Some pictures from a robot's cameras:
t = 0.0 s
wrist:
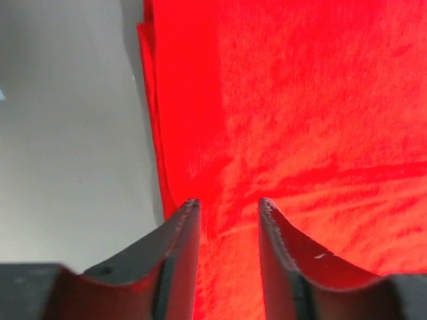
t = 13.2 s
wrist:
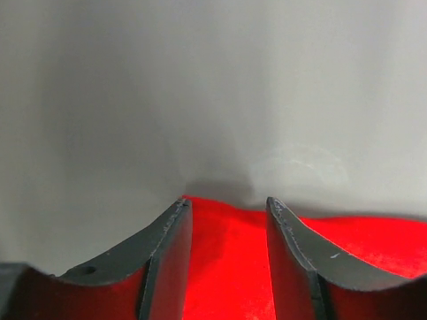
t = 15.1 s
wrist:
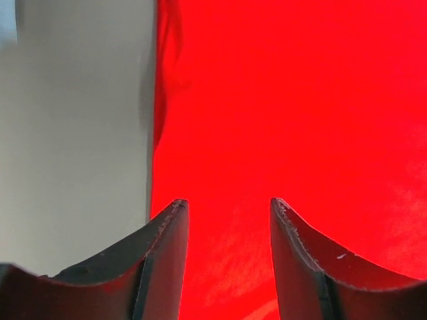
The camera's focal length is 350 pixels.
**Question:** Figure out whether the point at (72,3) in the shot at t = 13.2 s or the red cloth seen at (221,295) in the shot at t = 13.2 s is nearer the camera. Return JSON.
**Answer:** {"estimate": "point at (72,3) in the shot at t = 13.2 s"}

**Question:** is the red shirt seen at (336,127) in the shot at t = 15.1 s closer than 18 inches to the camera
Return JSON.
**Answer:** {"estimate": true}

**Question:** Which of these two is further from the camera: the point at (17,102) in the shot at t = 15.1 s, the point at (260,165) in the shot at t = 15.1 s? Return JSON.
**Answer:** {"estimate": "point at (260,165) in the shot at t = 15.1 s"}

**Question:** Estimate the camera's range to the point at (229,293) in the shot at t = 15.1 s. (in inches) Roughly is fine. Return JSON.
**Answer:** {"estimate_in": 10}

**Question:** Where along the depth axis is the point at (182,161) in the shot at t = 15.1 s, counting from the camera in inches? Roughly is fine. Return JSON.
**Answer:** {"estimate_in": 9}

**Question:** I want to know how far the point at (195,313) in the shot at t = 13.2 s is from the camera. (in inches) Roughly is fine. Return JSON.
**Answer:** {"estimate_in": 6}

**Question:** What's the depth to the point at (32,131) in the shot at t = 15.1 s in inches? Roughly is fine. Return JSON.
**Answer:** {"estimate_in": 8}

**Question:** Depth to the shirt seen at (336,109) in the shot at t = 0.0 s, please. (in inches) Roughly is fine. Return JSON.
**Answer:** {"estimate_in": 8}

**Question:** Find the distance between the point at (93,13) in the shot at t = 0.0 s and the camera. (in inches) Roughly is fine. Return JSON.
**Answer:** {"estimate_in": 7}

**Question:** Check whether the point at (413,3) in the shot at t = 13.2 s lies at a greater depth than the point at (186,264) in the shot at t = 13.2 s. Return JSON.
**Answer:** {"estimate": true}

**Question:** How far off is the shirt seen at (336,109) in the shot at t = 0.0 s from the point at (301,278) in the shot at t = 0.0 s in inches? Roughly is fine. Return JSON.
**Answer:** {"estimate_in": 7}

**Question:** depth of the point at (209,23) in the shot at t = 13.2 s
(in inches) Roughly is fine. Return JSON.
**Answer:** {"estimate_in": 6}

